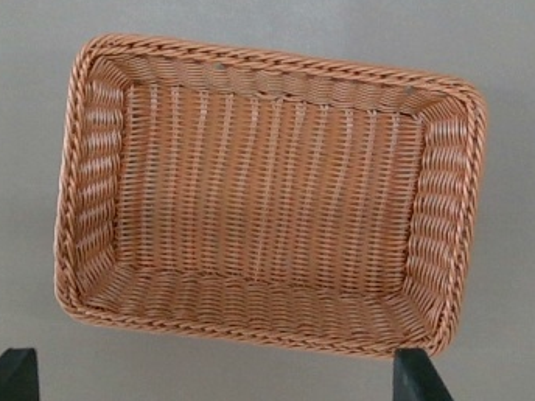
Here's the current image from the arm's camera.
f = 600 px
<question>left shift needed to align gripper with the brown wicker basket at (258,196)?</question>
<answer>no</answer>
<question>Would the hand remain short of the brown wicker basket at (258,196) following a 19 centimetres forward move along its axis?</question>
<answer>yes</answer>
